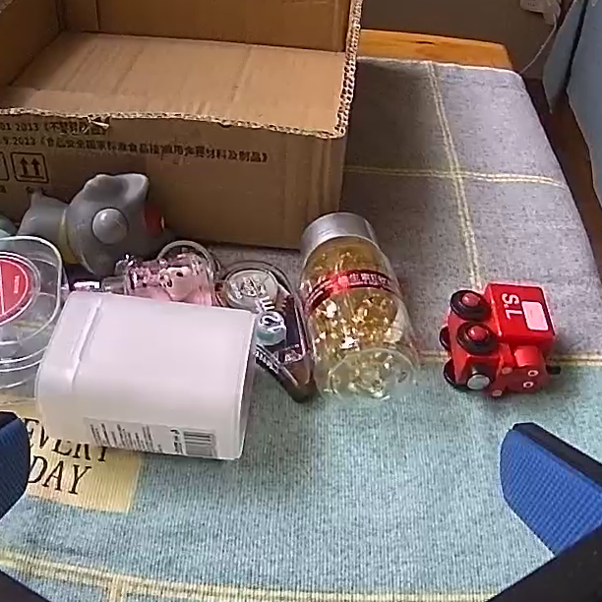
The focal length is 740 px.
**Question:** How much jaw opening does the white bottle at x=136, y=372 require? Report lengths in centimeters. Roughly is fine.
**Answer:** The white bottle at x=136, y=372 has a width of 8 cm.

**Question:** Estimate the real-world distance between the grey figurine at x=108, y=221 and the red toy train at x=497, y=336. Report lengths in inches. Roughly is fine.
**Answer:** The estimated distance from the red toy train at x=497, y=336 to the grey figurine at x=108, y=221 is 7 in.

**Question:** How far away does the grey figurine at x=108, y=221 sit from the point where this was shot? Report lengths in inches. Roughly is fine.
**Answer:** In camera coordinates, the grey figurine at x=108, y=221 has a depth of 14 in.

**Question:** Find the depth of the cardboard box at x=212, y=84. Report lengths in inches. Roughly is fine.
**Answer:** The cardboard box at x=212, y=84 has a depth from the camera of 20 in.

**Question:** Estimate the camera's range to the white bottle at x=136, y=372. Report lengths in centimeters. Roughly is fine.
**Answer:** The distance from the camera to the white bottle at x=136, y=372 is 28 cm.

